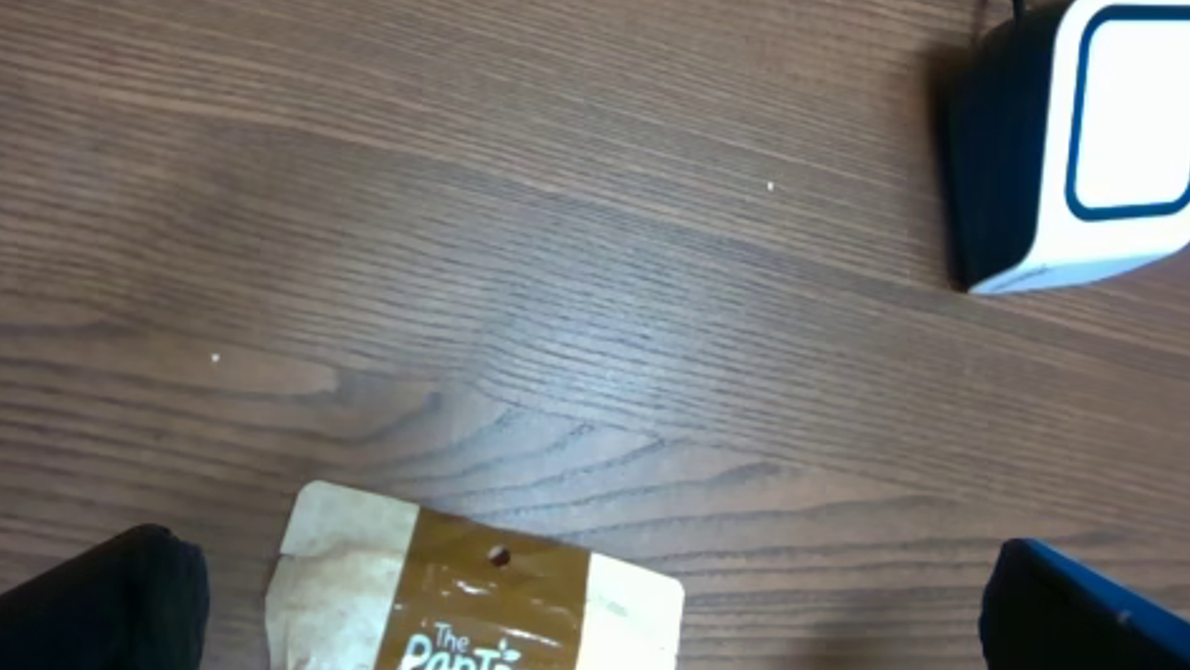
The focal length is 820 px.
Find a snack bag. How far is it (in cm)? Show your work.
Location: (463, 628)
Opposite edges: (266, 610), (680, 610)
Size in pixels = 680 - 266 = 414 px
Real size ≈ 15.5 cm
Depth = focal length · real size / size in pixels = 820 · 15.5 / 414 = 30.7 cm
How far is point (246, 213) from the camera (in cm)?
30.9
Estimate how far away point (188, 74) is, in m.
0.310
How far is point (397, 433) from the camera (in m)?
0.313
